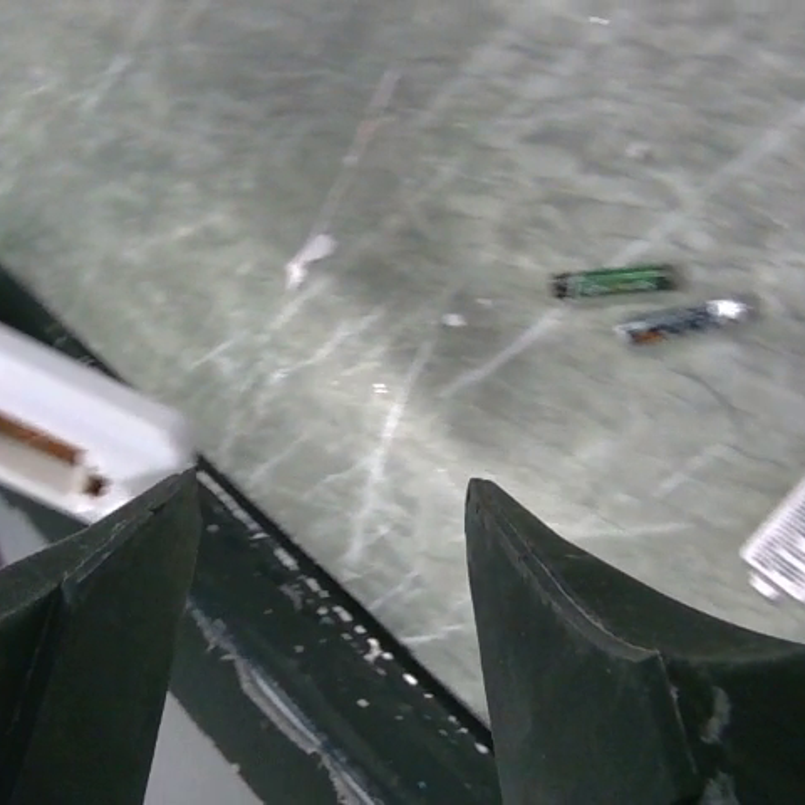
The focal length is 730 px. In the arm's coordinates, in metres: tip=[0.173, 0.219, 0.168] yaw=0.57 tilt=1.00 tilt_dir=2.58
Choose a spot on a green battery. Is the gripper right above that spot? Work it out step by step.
Green battery: pixel (643, 277)
Spot straight below the gripper: (575, 444)
Gap right in the picture ≈ 0.028 m
Gap up in the picture ≈ 0.062 m
Picture right, in the arm's axes = (cos(yaw), sin(yaw)) = (cos(0.57), sin(0.57)) = (0.842, 0.540)
Picture up, in the arm's axes = (-sin(yaw), cos(yaw)) = (-0.540, 0.842)
Move = gap right · picture right + gap up · picture up = 0.028 · (0.842, 0.540) + 0.062 · (-0.540, 0.842) = (-0.010, 0.067) m
Goal = tip + move = (0.173, 0.219) + (-0.010, 0.067) = (0.163, 0.286) m
Distance to move = √((-0.010)² + 0.067²) = 0.068 m
Lined up (within 0.02 m)? 0.068 ≥ 0.02, so no
